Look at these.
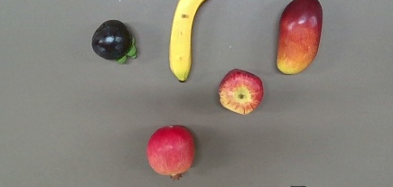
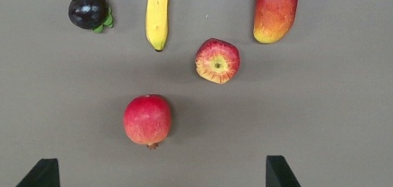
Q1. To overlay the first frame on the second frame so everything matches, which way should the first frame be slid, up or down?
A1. up

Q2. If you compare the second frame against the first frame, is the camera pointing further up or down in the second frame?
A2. down

